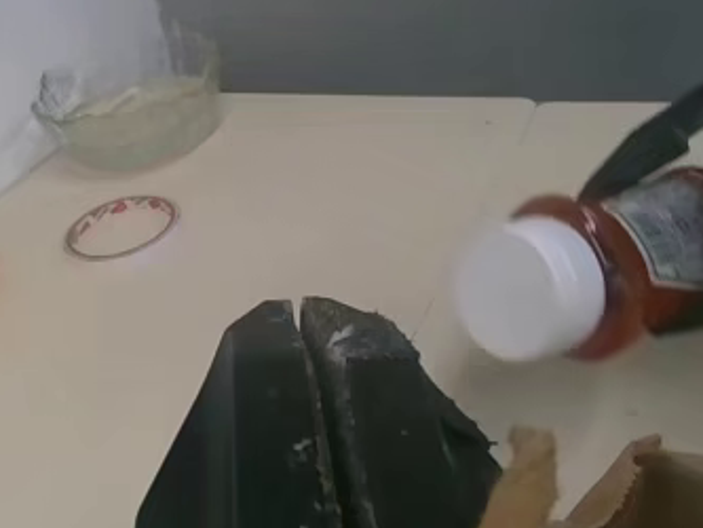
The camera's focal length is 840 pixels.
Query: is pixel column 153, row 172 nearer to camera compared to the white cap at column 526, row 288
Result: no
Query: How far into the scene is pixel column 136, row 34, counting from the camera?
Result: 79.1 cm
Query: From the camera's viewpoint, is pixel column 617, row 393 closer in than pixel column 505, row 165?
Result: yes
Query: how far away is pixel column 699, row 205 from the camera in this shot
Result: 33.6 cm
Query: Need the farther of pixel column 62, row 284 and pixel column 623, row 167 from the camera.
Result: pixel column 62, row 284
